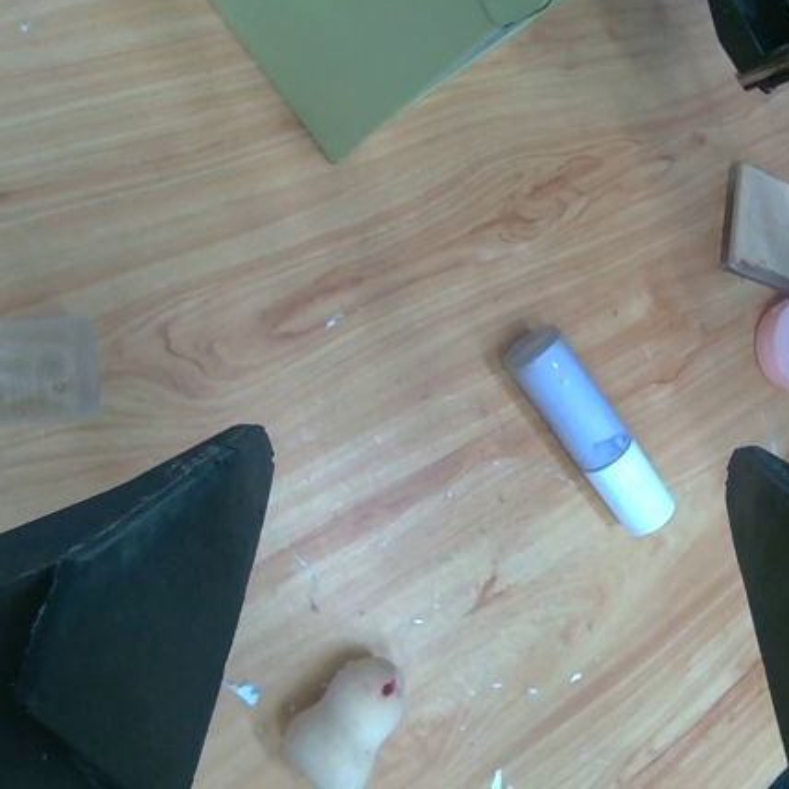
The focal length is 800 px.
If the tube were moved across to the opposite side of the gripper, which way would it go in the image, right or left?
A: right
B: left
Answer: B
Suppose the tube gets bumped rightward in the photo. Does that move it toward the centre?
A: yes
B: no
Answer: B
